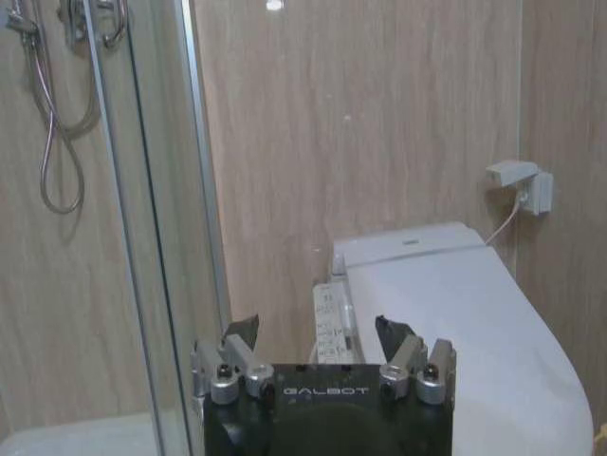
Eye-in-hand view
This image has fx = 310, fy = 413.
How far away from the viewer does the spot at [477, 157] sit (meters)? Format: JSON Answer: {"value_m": 1.086}
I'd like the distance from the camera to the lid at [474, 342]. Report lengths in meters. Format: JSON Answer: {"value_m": 0.662}
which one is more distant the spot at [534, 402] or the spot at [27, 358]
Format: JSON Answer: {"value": "spot at [27, 358]"}
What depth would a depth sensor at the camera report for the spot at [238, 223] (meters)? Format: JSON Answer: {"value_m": 1.089}
